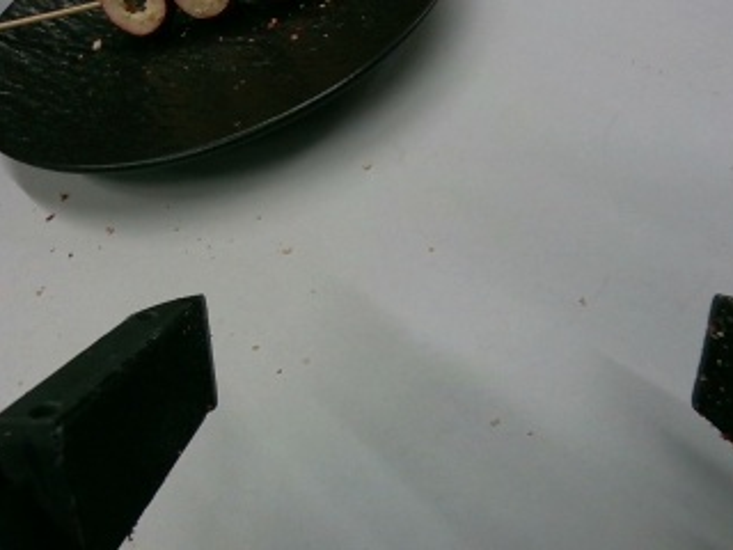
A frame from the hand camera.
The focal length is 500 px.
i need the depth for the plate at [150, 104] That's 19.8 centimetres.
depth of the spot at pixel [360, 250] The spot at pixel [360, 250] sits about 15.0 centimetres away.
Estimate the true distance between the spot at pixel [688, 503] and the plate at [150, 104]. approx 21.2 centimetres
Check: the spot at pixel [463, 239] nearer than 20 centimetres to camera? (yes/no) Yes.
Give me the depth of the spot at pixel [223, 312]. Estimated at 15.0 centimetres.
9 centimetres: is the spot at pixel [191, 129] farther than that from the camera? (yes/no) Yes.
